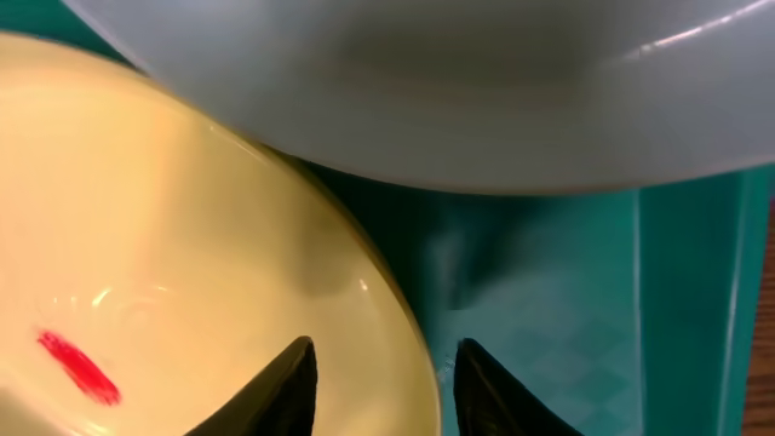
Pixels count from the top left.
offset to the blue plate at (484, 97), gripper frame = right 21 mm, then up 60 mm, then forward 13 mm
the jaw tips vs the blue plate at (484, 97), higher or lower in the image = lower
